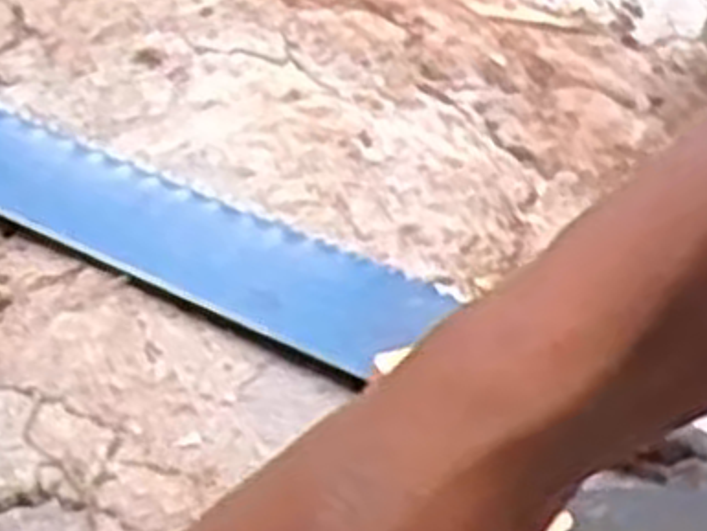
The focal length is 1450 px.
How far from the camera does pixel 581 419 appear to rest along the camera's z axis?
29.9 centimetres

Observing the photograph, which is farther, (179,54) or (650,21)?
(650,21)

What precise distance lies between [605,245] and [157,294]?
0.33 metres

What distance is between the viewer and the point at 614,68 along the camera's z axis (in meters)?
0.89

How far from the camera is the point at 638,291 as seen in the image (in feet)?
0.99

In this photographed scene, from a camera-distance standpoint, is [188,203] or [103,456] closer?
[103,456]

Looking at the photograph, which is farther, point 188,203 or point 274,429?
point 188,203

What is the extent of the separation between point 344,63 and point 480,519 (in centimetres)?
52.2

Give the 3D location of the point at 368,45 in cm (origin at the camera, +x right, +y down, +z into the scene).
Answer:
(0.8, -12.4, 81.2)

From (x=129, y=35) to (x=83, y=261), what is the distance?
0.19 m

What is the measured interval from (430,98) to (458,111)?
0.056ft

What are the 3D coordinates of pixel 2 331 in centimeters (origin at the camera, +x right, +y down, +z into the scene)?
(-14.3, 2.7, 58.4)

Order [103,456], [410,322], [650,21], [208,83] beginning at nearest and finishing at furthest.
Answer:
[103,456] → [410,322] → [208,83] → [650,21]

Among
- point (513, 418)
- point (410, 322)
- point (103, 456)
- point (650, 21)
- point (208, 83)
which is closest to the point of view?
point (513, 418)

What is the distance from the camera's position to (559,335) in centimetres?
29.6

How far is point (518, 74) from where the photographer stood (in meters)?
0.84

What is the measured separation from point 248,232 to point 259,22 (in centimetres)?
19.7

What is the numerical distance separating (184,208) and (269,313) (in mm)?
74

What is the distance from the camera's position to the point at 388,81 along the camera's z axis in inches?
31.04

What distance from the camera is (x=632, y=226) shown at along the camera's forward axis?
1.016 feet

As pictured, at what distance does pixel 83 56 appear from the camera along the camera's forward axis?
29.06 inches

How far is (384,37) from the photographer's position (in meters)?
0.83

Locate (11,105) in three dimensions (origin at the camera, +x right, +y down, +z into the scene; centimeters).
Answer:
(-16.7, -7.8, 69.5)
